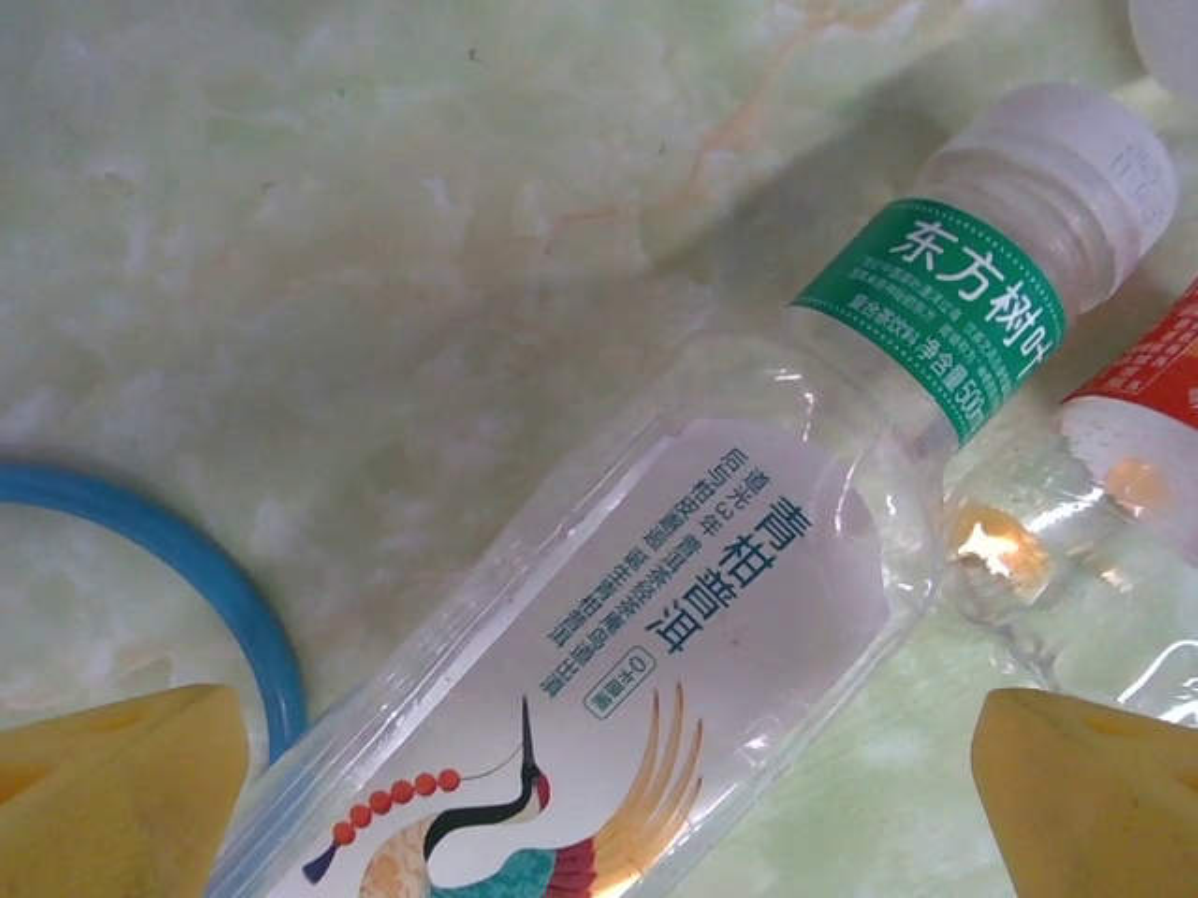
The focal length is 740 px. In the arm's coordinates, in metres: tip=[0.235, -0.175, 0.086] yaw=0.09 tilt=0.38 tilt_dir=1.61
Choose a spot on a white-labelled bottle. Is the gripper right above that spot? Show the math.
White-labelled bottle: pixel (714, 571)
Where the gripper would land: (606, 640)
Gap right in the image ≈ 0.015 m
Gap up in the image ≈ 0.011 m
Image right, in the arm's axes = (cos(yaw), sin(yaw)) = (cos(0.09), sin(0.09)) = (0.996, 0.090)
Image up, in the arm's axes = (-sin(yaw), cos(yaw)) = (-0.090, 0.996)
Move = gap right × image right + gap up × image up = 0.015 × (0.996, 0.090) + 0.011 × (-0.090, 0.996) = (0.014, 0.012) m
New position = tip + move = (0.235, -0.175) + (0.014, 0.012) = (0.249, -0.163) m
Length of the move = √(0.014² + 0.012²) = 0.018 m
Lined up (within 0.02 m)? 0.018 < 0.02, so yes
